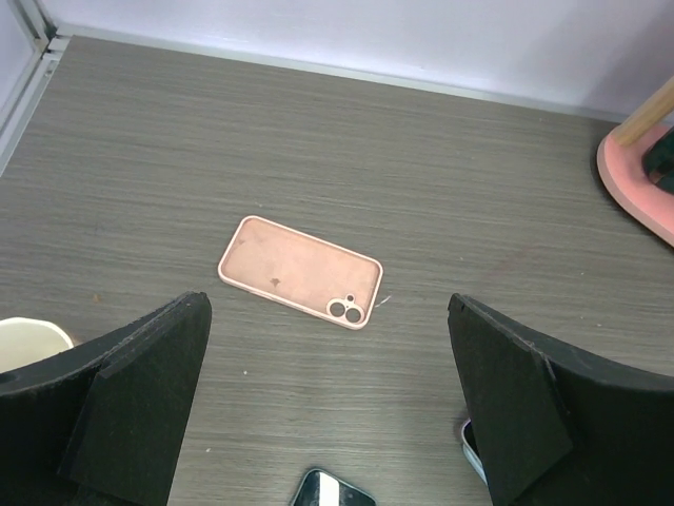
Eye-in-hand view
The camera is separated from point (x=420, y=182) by 52.0 centimetres.
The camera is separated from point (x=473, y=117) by 58.5 centimetres.
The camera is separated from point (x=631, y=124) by 53.9 centimetres.
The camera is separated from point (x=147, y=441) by 10.0 centimetres.
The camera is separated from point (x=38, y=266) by 40.5 centimetres.
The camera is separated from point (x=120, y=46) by 54.8 centimetres.
